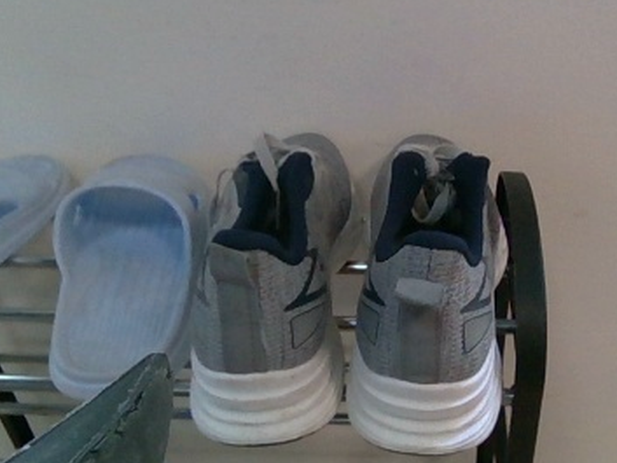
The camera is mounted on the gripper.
How distant is the spot at (194, 130) from the spot at (114, 91)?
A. 0.04 metres B. 0.06 metres
Answer:
B
Tell me the distance between the camera and the spot at (292, 93).
A. 0.25 metres B. 0.53 metres
Answer:
B
In this photo, does the spot at (77, 170) lie less than 0.3 metres from the point the shot was taken from?
A. Yes B. No
Answer:
B
